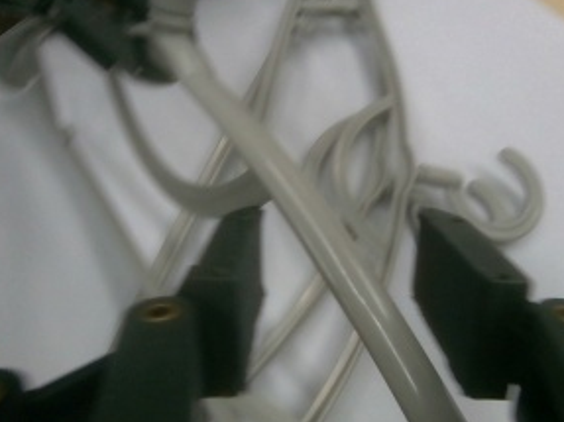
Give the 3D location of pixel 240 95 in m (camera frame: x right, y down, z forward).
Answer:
(-0.030, -0.085, 0.313)

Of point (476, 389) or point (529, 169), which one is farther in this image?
point (529, 169)

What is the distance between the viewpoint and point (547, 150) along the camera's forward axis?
0.975 ft

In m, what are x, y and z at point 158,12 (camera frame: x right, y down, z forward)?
(-0.035, -0.057, 0.123)

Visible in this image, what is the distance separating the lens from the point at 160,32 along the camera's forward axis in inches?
4.95

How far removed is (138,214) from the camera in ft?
0.86

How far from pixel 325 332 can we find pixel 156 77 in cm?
15.5

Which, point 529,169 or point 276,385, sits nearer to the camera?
point 276,385

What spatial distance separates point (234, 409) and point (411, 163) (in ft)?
0.56

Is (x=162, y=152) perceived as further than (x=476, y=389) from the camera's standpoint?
Yes

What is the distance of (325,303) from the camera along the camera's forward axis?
0.779ft

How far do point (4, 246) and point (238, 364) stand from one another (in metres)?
0.23

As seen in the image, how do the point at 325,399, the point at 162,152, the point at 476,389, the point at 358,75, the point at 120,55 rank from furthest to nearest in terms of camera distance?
the point at 358,75, the point at 162,152, the point at 325,399, the point at 120,55, the point at 476,389

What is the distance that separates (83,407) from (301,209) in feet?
0.17

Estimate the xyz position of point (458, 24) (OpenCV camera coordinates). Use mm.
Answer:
(153, -162, 362)

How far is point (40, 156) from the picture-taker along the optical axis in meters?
0.28

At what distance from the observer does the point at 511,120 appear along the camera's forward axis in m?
0.31

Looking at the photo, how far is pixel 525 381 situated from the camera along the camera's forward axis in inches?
2.67

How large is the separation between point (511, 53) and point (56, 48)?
1.193 feet

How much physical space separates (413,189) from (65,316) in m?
0.21

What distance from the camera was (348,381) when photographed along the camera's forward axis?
217 millimetres

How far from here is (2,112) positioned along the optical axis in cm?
29.6

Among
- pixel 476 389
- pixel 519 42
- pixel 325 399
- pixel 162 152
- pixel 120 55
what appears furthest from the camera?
pixel 519 42
